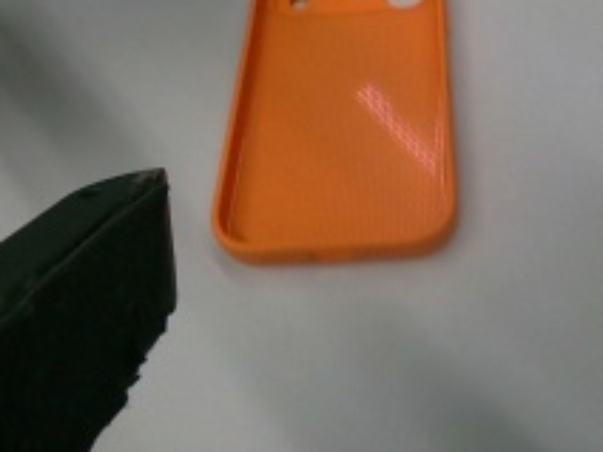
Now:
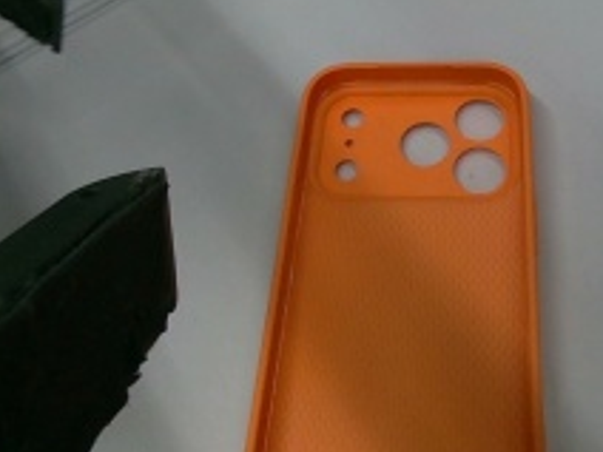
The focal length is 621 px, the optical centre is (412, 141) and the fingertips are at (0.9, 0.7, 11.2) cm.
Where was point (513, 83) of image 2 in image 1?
out of view
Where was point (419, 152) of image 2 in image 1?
out of view
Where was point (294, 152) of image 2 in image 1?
out of view
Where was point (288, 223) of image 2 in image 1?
[251, 28]
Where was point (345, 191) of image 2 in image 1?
[297, 14]
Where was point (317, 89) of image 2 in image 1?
out of view
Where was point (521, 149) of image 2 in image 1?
out of view
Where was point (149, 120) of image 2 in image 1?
out of view
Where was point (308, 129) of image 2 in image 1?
out of view
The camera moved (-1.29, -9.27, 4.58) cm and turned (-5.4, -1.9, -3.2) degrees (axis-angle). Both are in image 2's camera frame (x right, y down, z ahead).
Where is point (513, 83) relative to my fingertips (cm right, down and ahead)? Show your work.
In image 1: out of view, so can't triangulate
Depth by eye ≈ 20.3 cm
Right of the camera = (x - centre x) · depth / focal length = (513 - 412) · 20.3 / 621 = 3.3 cm
Down from the camera = (y - centre y) · depth / focal length = (83 - 141) · 20.3 / 621 = -1.9 cm
Offset = (right, down, depth) - fingertips = (3.3, -1.9, 20.3) - (0.9, 0.7, 11.2) = (2.4, -2.6, 9.1) cm
Between the fingers? no
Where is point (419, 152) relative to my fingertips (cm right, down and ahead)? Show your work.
In image 1: out of view, so can't triangulate
Depth by eye ≈ 20.5 cm
Right of the camera = (x - centre x) · depth / focal length = (419 - 412) · 20.5 / 621 = 0.2 cm
Down from the camera = (y - centre y) · depth / focal length = (152 - 141) · 20.5 / 621 = 0.4 cm
Offset = (right, down, depth) - fingertips = (0.2, 0.4, 20.5) - (0.9, 0.7, 11.2) = (-0.7, -0.3, 9.3) cm
Between the fingers? no
